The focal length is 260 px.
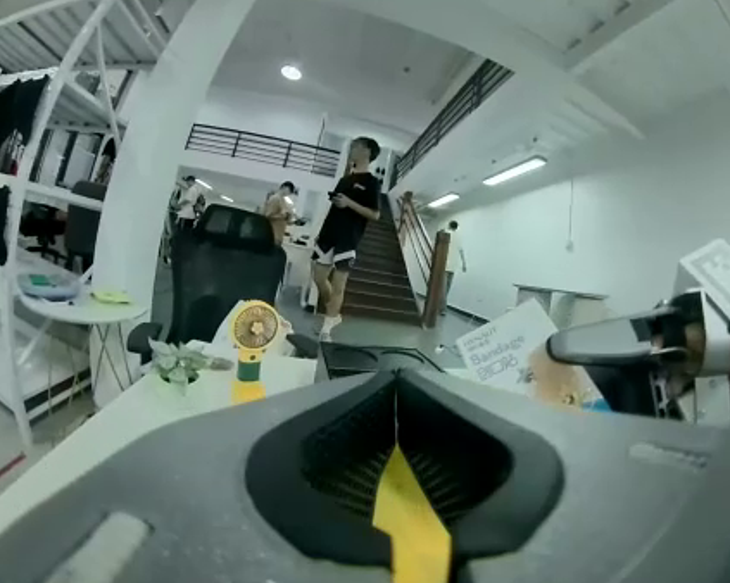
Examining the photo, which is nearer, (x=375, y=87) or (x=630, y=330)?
(x=630, y=330)

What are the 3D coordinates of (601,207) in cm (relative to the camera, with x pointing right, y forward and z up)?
(258.3, 207.1, 82.9)

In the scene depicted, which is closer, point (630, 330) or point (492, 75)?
point (630, 330)

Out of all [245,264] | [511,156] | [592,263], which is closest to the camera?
[245,264]

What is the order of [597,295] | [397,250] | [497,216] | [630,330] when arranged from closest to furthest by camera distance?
1. [630,330]
2. [597,295]
3. [497,216]
4. [397,250]

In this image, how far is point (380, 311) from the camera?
3.43 meters

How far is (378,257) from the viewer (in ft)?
14.43

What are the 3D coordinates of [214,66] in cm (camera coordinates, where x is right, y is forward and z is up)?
(-92.4, 107.6, 123.6)

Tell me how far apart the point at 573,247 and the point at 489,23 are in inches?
100.53

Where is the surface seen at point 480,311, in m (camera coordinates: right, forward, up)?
(1.976, 4.259, -0.389)

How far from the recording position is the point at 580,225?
2.35m

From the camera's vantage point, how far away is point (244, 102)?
5.98 meters

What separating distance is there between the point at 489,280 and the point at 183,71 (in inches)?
176.44

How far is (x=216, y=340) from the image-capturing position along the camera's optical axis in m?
1.05

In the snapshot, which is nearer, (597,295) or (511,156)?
(597,295)

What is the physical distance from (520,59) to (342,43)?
16.473 ft

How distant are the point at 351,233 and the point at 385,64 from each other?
544.0 centimetres

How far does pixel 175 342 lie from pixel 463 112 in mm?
4244

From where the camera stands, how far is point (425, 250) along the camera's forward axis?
4048mm

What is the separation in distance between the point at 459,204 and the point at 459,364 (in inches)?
160.05

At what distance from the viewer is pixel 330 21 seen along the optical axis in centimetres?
355.3

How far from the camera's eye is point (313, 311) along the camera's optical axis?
10.326 feet

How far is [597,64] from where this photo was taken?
3.586 ft
